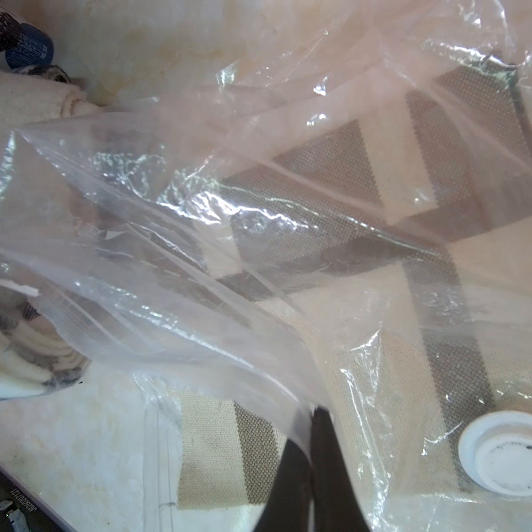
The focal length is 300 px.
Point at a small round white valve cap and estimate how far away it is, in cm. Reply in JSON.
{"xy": [514, 451], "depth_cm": 17.9}
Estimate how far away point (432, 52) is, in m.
0.20
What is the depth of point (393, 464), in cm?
21.3
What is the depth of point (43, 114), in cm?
23.7
